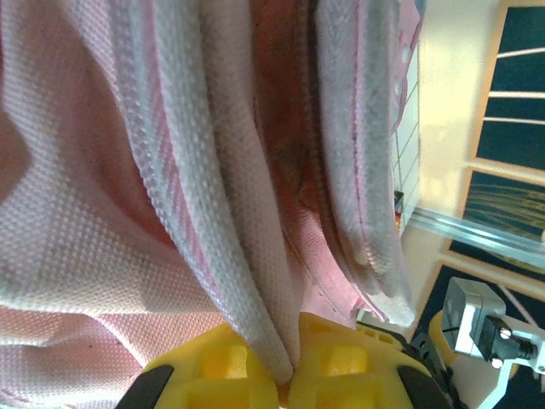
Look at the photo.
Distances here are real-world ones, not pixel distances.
[request] Estimate the distance that separates the spot at x=448, y=167 and the spot at x=484, y=130. No need to be exact. Answer in a sentence.
[reply] The distance of the spot at x=448, y=167 from the spot at x=484, y=130 is about 14 centimetres.
[request] Find the distance between the spot at x=426, y=278 and the spot at x=412, y=210. No need to be exact. Answer in a sentence.
[reply] The spot at x=412, y=210 lies at a distance from the spot at x=426, y=278 of about 18 centimetres.
[request] Could you estimate how far the spot at x=484, y=130 is from the camera? No need to be exact. Answer in a sentence.
[reply] From the lens, the spot at x=484, y=130 is about 61 centimetres away.
[request] distance from camera to the spot at x=412, y=210? No need to be exact. Answer in a sentence.
[reply] By my estimate, the spot at x=412, y=210 is 88 centimetres from the camera.
